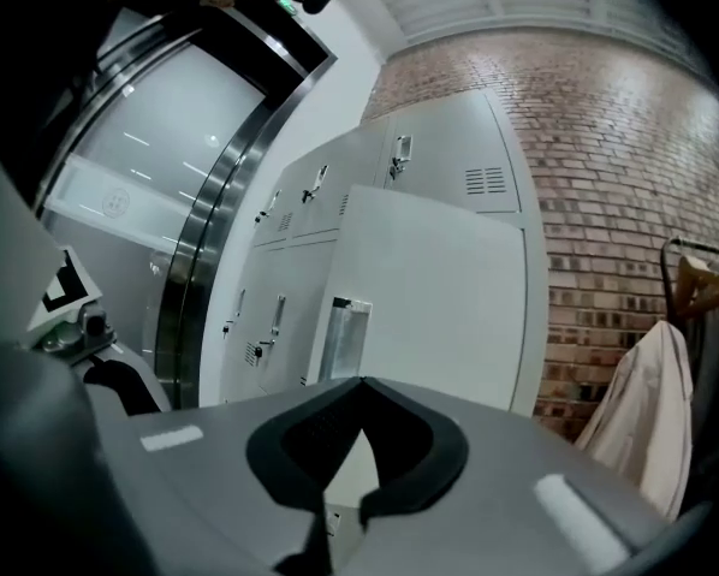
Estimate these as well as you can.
Given the surface at (512, 343) and the surface at (345, 155), the farther one from the lens is the surface at (345, 155).
The estimated depth of the surface at (328, 188) from the camera is 49 centimeters.
The surface at (499, 247) sits 22 centimeters from the camera.
Looking through the camera, the surface at (275, 298) is about 50 centimeters away.
The camera is separated from the surface at (477, 132) by 27 centimeters.
From the viewpoint of this photo, the surface at (221, 231) is 63 centimeters away.
